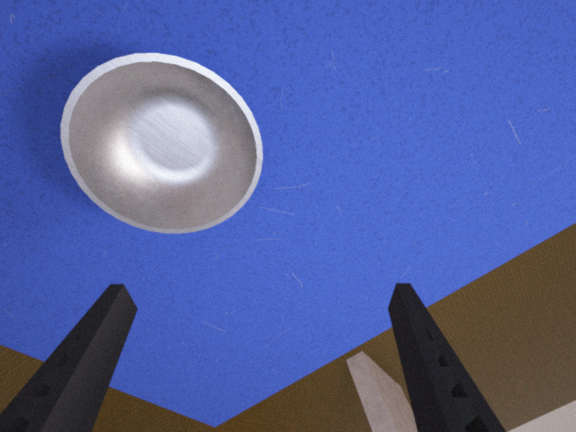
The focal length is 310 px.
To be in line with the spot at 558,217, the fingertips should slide 24 cm right.
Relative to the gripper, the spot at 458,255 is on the right.
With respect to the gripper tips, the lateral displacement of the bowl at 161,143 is 6 cm left.
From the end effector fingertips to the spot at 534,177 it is 25 cm.
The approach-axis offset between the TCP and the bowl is 10 cm.
